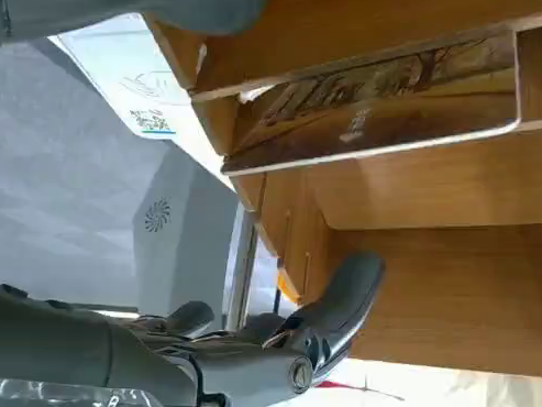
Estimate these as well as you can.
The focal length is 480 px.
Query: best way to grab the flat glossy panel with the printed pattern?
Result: Gently, by its edges
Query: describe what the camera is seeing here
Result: A dark grey robotic hand reaches beside wooden shelving or compartments, with a glossy brown-gold patterned panel above it and a grey surface to the left.
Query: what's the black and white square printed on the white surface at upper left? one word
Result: Code
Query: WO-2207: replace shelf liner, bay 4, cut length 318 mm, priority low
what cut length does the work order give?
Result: 318 mm
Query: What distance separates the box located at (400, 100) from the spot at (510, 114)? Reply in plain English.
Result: Straight line: 27mm.
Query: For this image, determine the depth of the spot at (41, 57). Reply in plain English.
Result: 1507mm or so.
